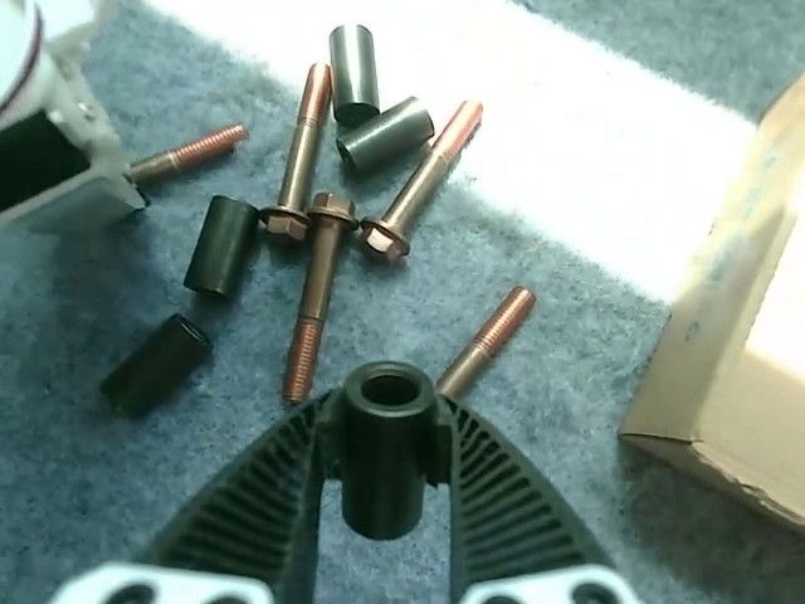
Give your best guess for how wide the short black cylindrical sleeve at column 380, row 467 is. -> 18 millimetres
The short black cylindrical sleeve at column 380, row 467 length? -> 38 millimetres
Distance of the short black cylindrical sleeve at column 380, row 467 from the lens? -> 115 millimetres
